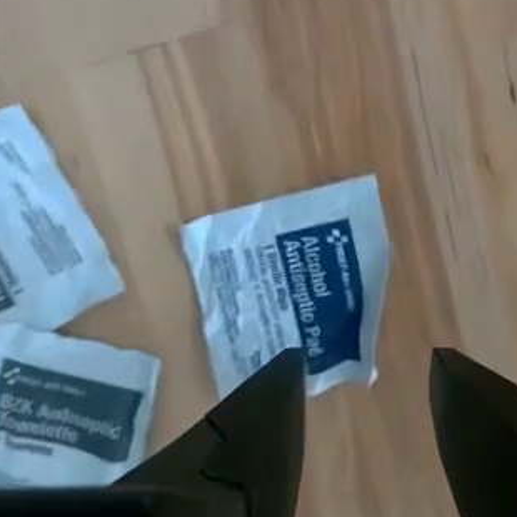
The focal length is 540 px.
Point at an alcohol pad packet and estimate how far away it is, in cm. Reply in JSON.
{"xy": [289, 301], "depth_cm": 13.8}
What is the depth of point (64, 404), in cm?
14.0
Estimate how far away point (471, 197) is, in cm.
13.5
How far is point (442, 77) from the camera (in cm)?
13.0
